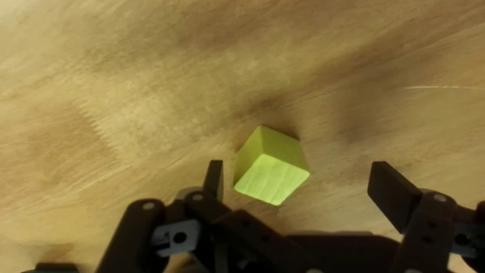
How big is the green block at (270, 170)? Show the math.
Real span: about 4.2 cm
Opposite edges: (259, 199), (284, 134)
Apparent span = sqrt((284 - 259)^2 + (199 - 134)^2) = 70 px
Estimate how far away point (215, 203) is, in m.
0.111
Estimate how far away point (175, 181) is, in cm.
19.5
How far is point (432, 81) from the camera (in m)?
0.159
